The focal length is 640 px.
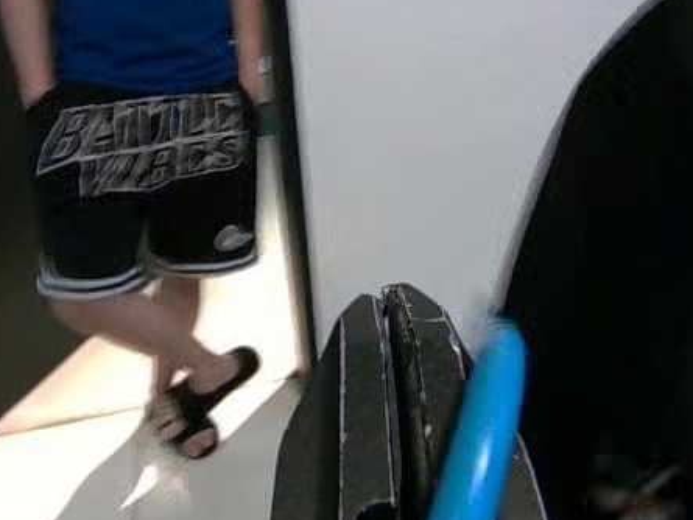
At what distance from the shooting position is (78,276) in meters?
0.949

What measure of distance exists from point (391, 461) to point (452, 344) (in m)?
0.020

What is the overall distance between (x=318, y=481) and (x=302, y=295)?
1141 millimetres

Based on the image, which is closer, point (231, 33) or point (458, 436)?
point (458, 436)

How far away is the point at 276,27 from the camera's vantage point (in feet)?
3.313

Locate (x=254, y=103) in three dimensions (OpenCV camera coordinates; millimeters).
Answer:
(-152, -259, 1033)

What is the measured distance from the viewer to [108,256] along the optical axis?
970 millimetres

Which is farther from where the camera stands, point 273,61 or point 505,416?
point 273,61

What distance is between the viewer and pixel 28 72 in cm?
91.4

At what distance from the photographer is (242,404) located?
1357 mm

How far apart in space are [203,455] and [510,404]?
4.069 feet

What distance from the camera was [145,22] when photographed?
0.922 meters

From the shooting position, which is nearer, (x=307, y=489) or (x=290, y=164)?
(x=307, y=489)

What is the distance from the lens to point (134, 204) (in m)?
0.992

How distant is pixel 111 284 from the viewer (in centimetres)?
97.5

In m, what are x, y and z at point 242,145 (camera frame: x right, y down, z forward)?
(-0.173, -0.190, 1.035)

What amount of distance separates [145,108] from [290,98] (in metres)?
0.241

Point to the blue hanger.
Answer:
(471, 463)
